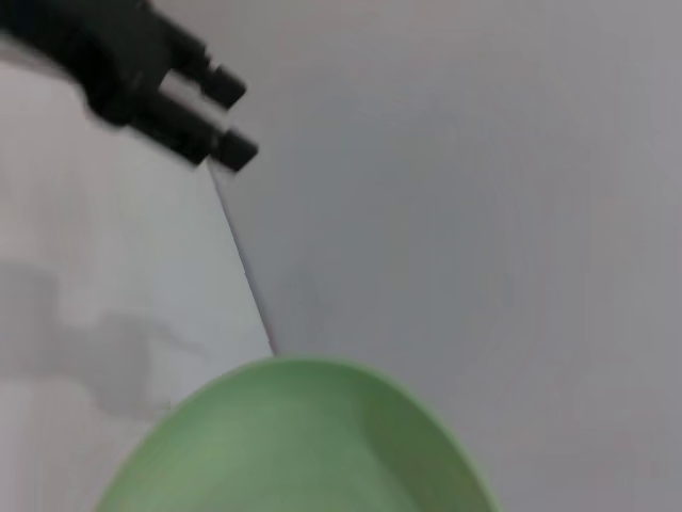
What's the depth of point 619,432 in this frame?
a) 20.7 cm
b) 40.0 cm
b)
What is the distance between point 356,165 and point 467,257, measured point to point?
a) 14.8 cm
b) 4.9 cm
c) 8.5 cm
a)
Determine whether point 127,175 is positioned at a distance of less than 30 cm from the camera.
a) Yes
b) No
b)
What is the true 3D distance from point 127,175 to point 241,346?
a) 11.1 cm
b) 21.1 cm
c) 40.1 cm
b)
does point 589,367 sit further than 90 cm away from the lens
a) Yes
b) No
b)
